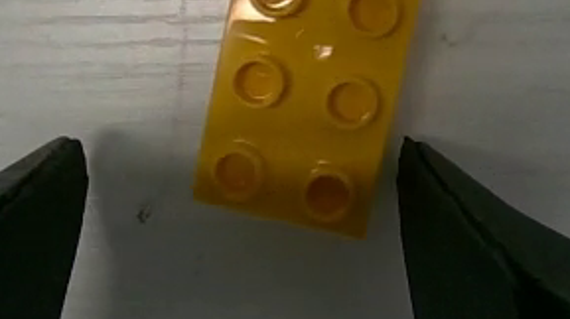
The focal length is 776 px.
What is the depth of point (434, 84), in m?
0.15
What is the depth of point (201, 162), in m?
0.14
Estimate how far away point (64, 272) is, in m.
0.14
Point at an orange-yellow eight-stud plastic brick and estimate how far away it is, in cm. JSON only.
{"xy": [322, 44], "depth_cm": 13.5}
